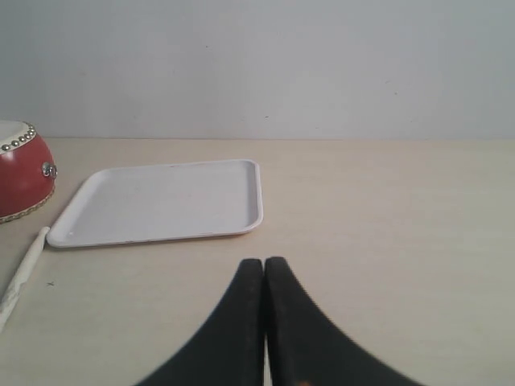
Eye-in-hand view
Operator: Tell me whether the jaws would still fall short of the drumstick once pushed 20cm along their axis. Yes or no?
Robot: yes
Operator: Right or left: which way to slide the gripper toward the drumstick?
Robot: left
